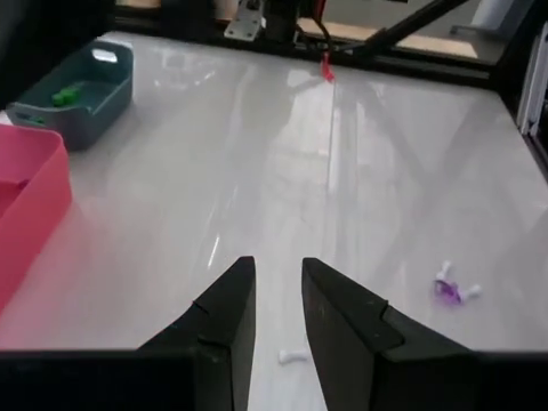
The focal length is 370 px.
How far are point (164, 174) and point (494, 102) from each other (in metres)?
0.501

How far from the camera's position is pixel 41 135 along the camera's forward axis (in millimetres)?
309

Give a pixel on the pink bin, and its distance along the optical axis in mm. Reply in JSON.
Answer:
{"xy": [38, 195], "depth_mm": 281}

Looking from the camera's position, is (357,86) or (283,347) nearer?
(283,347)

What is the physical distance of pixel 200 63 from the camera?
549 millimetres

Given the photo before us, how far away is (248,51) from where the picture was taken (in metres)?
0.591

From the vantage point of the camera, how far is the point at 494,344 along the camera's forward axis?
303 mm

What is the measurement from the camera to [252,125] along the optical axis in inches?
18.22

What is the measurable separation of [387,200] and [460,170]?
11.9cm

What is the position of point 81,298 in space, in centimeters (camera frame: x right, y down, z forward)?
(-15.2, 7.3, 27.9)

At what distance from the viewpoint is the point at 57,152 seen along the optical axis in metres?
0.298

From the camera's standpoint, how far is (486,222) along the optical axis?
399 millimetres

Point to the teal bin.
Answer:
(106, 97)

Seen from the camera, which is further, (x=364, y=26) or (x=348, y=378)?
(x=364, y=26)

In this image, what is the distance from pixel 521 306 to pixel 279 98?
0.359m

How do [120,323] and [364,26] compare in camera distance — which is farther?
[364,26]

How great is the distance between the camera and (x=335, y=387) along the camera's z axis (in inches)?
3.02

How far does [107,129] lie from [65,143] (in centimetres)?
5.8

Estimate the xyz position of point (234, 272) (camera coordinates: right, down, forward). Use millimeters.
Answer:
(-10, 17, 94)
